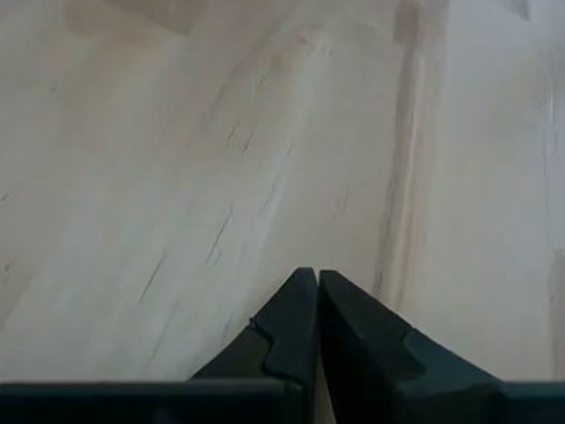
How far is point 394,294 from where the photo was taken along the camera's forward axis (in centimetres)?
11.9

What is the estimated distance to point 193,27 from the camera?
0.14 m

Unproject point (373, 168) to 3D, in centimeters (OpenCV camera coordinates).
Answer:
(2.7, -1.3, 13.7)

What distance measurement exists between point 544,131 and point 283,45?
0.10 meters

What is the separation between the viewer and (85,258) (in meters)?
0.10

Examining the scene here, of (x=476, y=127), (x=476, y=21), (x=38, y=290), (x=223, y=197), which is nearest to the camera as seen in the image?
(x=38, y=290)

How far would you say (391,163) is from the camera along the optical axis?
0.459ft

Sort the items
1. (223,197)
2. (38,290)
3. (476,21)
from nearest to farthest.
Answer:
(38,290), (223,197), (476,21)

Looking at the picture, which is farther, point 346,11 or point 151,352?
point 346,11

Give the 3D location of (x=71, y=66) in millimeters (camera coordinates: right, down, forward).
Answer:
(-55, -38, 117)

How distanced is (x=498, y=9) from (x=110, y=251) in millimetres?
191

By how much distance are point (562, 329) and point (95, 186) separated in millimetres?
134

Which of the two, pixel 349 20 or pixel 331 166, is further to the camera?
pixel 349 20

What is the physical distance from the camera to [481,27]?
0.19 m

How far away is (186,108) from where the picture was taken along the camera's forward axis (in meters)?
0.12

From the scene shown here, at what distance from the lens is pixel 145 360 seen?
0.09 meters

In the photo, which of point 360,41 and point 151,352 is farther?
point 360,41

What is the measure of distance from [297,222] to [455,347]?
0.05m

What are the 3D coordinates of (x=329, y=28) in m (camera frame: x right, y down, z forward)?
(0.017, -0.064, 0.158)

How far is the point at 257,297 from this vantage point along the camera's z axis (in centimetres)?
10.7

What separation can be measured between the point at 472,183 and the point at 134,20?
115 millimetres

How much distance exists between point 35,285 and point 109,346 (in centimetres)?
2.0

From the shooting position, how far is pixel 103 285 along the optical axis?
3.82 inches
